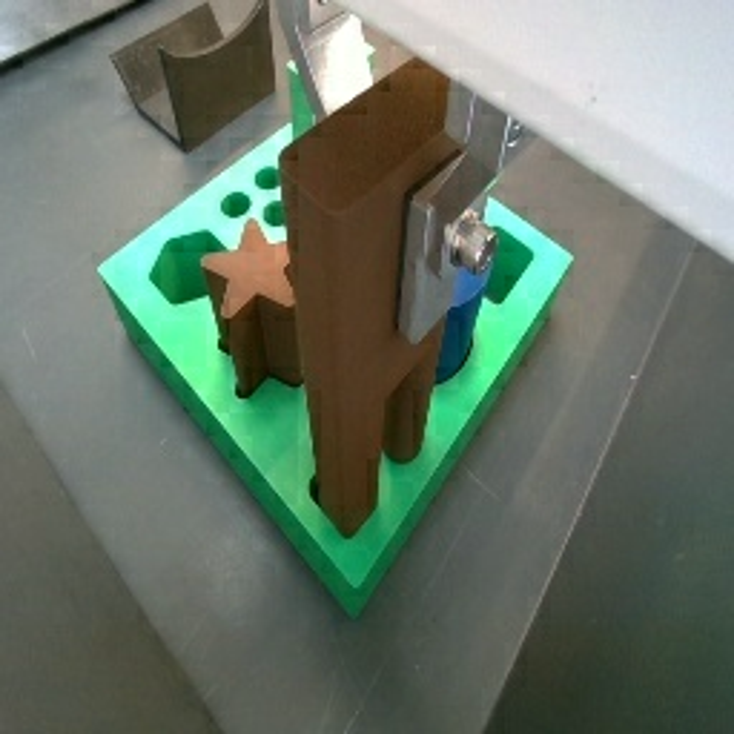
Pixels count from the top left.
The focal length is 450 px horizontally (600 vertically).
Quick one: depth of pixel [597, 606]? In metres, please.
Somewhere near 0.213 metres.
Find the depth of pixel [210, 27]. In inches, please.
Approximately 19.3 inches.
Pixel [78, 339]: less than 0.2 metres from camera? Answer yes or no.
no
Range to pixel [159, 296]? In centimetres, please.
It's 28.2 centimetres away.
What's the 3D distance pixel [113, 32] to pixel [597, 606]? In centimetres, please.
I get 64.0 centimetres.
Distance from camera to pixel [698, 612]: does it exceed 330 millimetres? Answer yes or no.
no
